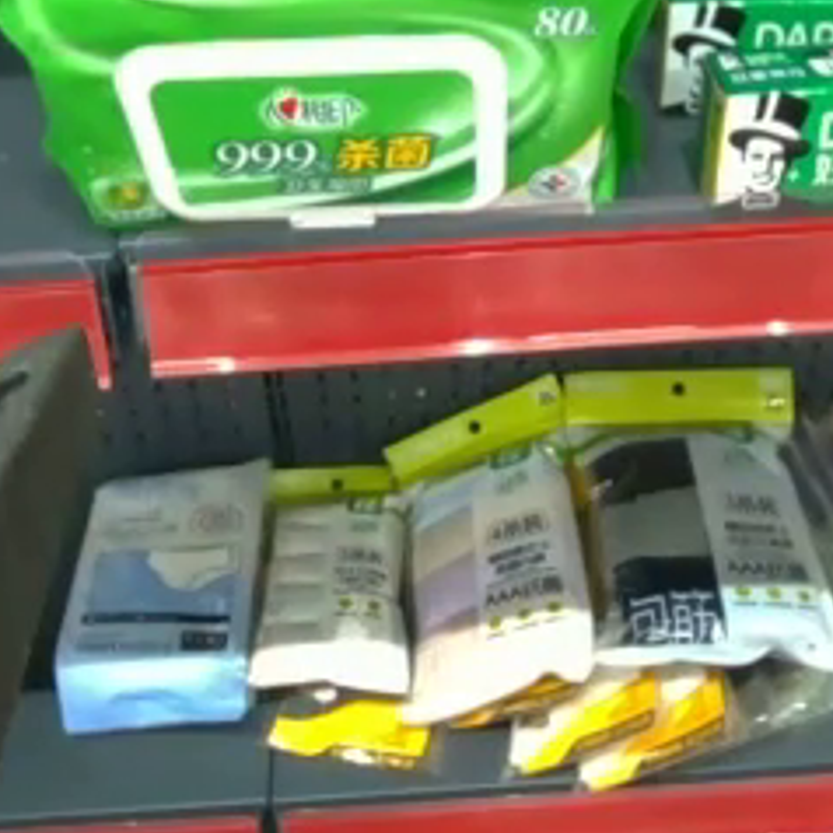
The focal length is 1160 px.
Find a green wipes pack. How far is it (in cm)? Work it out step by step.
Position in the image: (330, 50)
Opposite edges: (32, 66), (643, 31)
Size in the image = √((643 − 32)² + (66 − 31)²) = 612 px
True size ≈ 17.9 cm
Distance from the camera = focal length × true size / size in the image = 1160 × 17.9 / 612 = 33.9 cm
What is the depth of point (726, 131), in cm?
38.1
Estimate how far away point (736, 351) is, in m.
0.827
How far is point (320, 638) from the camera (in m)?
0.727
